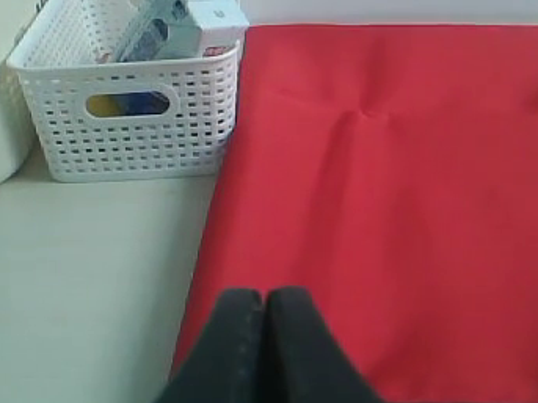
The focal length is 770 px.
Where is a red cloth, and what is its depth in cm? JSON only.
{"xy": [518, 253], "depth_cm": 42.0}
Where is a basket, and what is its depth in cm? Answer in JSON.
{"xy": [79, 27], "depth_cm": 63.6}
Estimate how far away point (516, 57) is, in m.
0.607
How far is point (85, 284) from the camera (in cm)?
43.2
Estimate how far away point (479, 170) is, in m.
0.493
